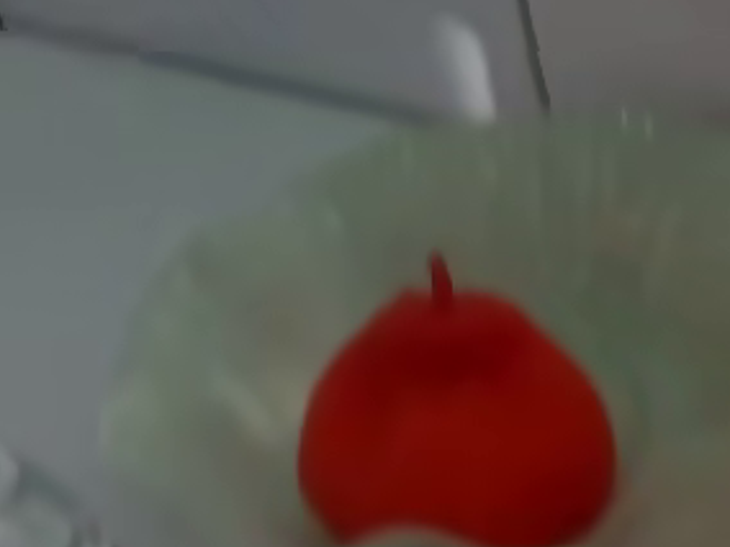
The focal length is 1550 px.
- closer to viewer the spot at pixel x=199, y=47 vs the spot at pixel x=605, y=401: The spot at pixel x=605, y=401.
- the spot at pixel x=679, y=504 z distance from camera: 45.9 cm.
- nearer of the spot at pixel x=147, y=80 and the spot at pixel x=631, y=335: The spot at pixel x=631, y=335.
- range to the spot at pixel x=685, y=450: 47.5 cm.
